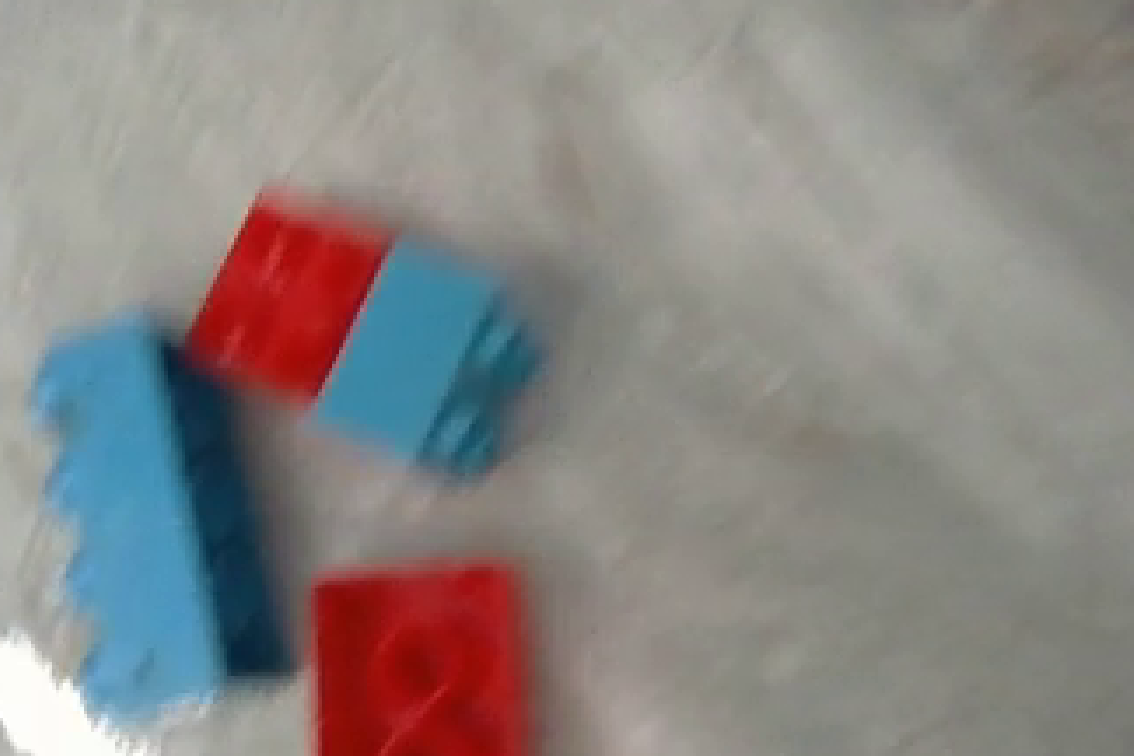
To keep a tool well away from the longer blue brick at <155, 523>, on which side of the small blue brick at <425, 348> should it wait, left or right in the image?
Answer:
right
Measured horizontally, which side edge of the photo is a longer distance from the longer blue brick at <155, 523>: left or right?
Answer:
right
